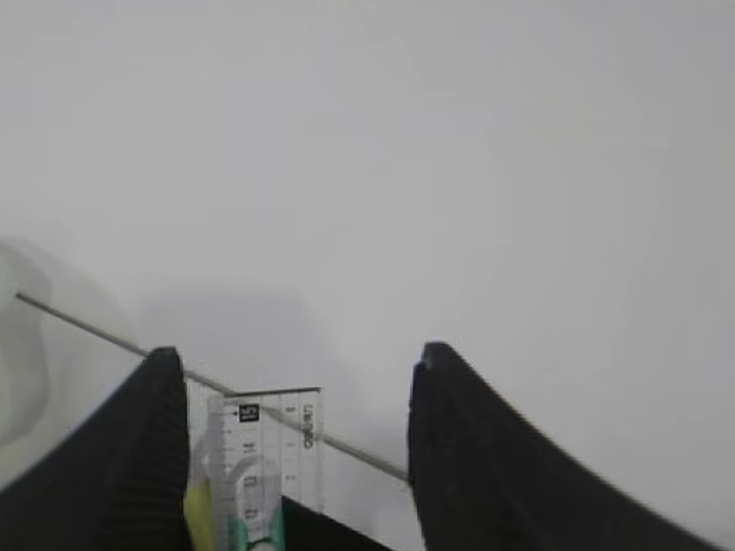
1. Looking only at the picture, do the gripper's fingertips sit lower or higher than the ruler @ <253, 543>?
higher
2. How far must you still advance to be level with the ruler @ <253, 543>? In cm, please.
3.9
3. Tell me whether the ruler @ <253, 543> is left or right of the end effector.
left
